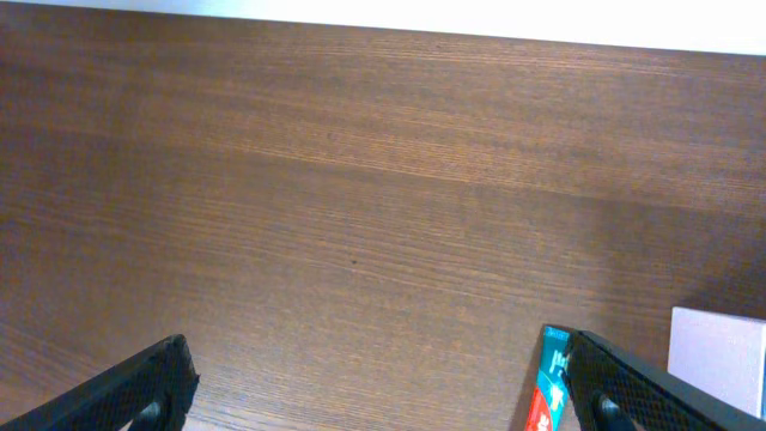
The toothpaste tube lies ahead of the gripper tips, along the gripper axis, by 15 cm.
The end-effector-frame vertical offset from the gripper line to the toothpaste tube comes out to 21 cm down.
I need to move sideways to line up with the toothpaste tube, and the move is 14 cm right.
